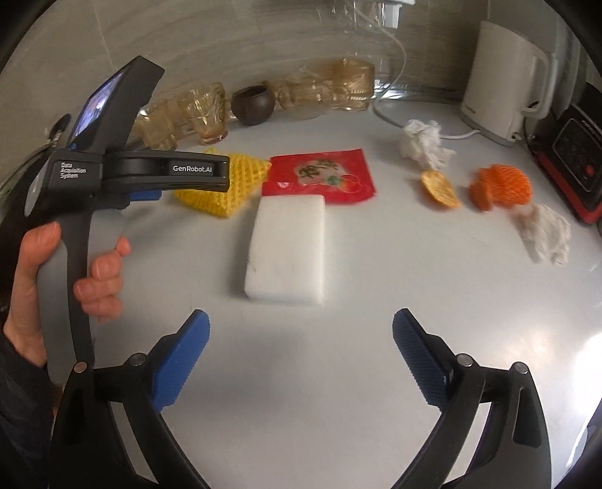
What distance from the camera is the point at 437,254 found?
188 mm

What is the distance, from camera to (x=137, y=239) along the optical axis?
0.23 meters

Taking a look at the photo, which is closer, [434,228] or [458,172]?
[434,228]

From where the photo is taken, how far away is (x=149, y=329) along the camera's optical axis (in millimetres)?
171

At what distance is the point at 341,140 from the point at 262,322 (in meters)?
0.26

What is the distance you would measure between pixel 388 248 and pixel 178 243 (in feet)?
0.68

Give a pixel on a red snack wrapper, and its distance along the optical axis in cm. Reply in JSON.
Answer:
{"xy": [324, 173], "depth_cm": 24.3}

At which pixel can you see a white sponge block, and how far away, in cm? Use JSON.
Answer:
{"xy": [288, 248], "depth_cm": 18.5}

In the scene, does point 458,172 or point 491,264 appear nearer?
point 491,264

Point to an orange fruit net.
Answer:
(504,184)

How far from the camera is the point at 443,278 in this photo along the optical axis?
174 millimetres

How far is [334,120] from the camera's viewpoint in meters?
0.33

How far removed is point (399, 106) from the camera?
0.36m

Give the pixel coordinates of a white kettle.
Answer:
(504, 79)

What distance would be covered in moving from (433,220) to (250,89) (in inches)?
13.56

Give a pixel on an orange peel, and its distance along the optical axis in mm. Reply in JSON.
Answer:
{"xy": [440, 190], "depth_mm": 223}

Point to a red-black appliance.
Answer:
(576, 151)

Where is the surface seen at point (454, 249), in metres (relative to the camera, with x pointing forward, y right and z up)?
(0.188, 0.148, -0.001)

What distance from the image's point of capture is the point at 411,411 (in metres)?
0.12

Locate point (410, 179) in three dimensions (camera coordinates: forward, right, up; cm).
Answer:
(24.2, 12.9, 8.0)

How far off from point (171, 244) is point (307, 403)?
201 mm

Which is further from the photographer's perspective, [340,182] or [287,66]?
[287,66]

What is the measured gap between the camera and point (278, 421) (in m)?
0.13
